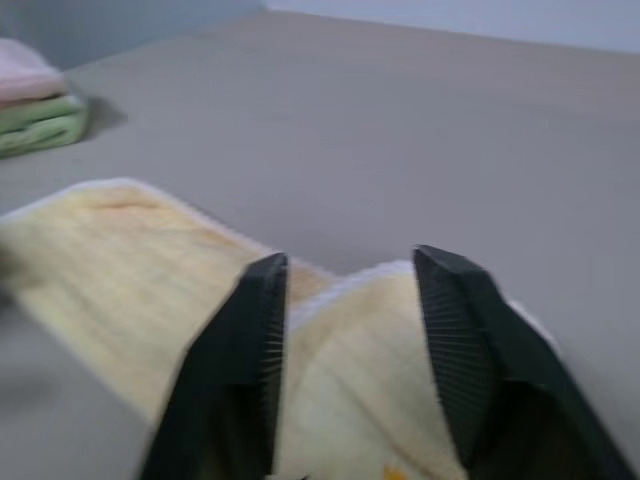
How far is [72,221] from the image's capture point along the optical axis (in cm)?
29.5

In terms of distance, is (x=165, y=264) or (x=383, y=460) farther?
(x=165, y=264)

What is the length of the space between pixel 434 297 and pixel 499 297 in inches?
0.69

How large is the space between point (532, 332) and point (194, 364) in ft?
0.185

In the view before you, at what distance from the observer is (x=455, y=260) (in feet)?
0.290

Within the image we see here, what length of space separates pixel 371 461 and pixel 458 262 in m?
0.102

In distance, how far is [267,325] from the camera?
0.069 metres

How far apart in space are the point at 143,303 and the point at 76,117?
31.3 cm

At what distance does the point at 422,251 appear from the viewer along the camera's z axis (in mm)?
101

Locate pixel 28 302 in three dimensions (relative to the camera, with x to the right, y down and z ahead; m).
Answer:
(-0.178, 0.039, 0.243)

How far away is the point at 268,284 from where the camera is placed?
7.9 cm

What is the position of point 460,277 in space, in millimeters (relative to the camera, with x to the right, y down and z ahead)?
(28, 7, 75)

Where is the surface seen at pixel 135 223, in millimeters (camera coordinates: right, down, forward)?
(-131, -12, 287)

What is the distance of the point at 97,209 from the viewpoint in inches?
11.93

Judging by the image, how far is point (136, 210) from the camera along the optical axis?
0.987 feet

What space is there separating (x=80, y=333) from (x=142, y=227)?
0.288 feet

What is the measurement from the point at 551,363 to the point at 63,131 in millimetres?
502

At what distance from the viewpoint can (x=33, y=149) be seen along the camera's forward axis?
428mm

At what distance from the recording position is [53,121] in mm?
422
